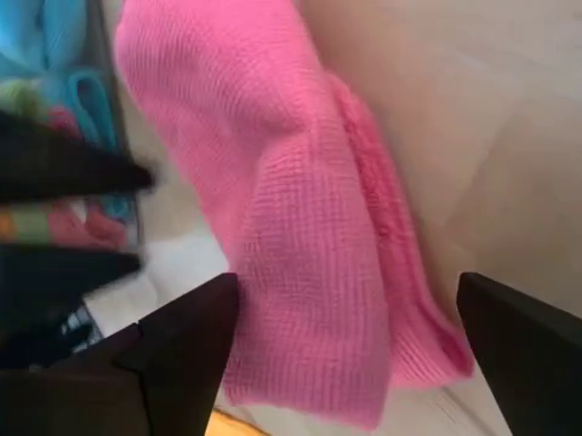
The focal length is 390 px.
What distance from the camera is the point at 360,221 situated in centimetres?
9.9

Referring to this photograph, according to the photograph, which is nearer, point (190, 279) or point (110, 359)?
point (110, 359)

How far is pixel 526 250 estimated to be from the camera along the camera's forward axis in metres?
0.097

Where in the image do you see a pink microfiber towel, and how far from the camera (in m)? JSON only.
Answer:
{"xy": [296, 207], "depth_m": 0.098}

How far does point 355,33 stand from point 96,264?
138mm

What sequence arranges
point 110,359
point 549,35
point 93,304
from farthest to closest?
point 93,304
point 549,35
point 110,359

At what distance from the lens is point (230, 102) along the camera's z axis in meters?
0.111

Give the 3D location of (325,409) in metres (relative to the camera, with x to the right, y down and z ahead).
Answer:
(0.009, 0.050, 0.101)

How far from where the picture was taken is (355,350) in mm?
98

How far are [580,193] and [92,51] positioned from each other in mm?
275

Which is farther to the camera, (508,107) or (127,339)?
(508,107)

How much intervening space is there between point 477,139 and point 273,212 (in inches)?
2.22

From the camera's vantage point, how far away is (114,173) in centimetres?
13.2

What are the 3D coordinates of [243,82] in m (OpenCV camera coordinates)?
(-0.013, -0.036, 0.107)

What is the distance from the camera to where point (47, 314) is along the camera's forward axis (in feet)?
0.513

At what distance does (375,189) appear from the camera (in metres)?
0.111

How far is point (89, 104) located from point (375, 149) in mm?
216

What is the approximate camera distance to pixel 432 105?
0.353ft
